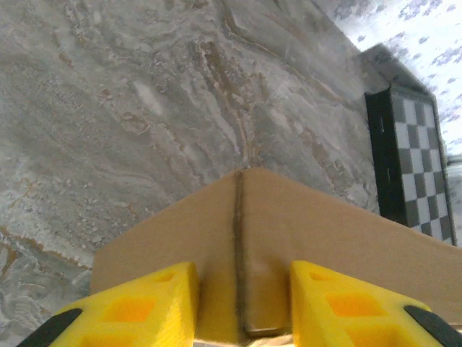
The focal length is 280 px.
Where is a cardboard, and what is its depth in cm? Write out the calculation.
Location: (286, 222)
Edges: (267, 170), (281, 331)
Apparent size = √((281 − 267)² + (331 − 170)²) = 162 px
Actual size ≈ 5.8 cm
Distance from the camera = focal length × actual size ÷ apparent size = 280 × 5.8 ÷ 162 = 10.0 cm
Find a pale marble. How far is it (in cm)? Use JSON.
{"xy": [133, 101], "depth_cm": 22.9}
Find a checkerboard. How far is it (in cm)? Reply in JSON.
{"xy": [405, 134], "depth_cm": 43.8}
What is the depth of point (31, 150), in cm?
18.4
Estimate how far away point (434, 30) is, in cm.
40.2
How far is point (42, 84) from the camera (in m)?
0.192
